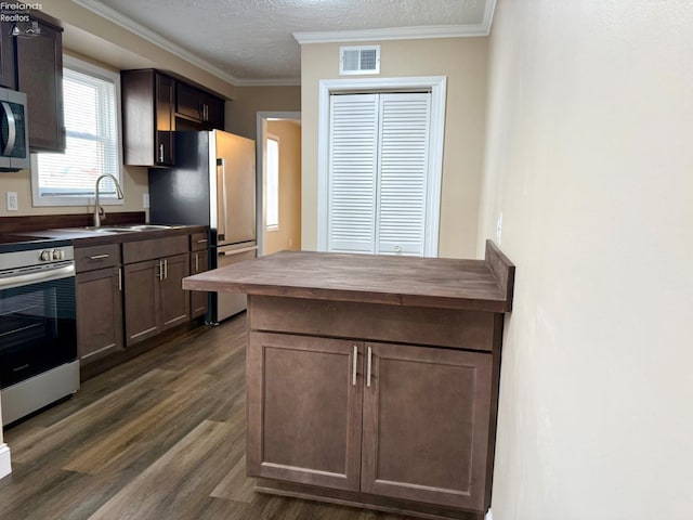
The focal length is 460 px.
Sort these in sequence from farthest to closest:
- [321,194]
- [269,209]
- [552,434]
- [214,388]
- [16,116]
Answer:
1. [269,209]
2. [321,194]
3. [214,388]
4. [16,116]
5. [552,434]

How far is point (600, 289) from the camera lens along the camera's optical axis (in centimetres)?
65

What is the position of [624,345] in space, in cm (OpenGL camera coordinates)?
(34, -10, -56)

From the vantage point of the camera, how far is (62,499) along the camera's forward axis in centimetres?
188

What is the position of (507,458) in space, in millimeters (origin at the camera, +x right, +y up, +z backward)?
(483, -597, -1378)

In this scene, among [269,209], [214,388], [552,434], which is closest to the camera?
[552,434]

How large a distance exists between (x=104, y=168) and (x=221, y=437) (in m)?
2.74

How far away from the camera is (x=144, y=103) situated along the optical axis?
13.3 ft

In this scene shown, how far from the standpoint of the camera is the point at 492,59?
294cm

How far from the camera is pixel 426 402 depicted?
1691 mm

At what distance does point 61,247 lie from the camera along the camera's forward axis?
106 inches

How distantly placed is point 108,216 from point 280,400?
299cm

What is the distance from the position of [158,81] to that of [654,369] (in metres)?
4.45

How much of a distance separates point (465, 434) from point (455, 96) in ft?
8.45

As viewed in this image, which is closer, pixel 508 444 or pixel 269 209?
pixel 508 444

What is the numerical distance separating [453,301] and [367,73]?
2616mm

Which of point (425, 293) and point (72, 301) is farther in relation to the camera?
point (72, 301)

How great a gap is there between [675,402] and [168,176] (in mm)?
4592

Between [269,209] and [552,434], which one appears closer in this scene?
[552,434]

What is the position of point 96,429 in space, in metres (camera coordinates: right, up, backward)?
(-1.34, -0.91, -2.45)

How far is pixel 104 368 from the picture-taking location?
3.30m

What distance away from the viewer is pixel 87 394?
2889mm

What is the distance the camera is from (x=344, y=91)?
12.0 feet
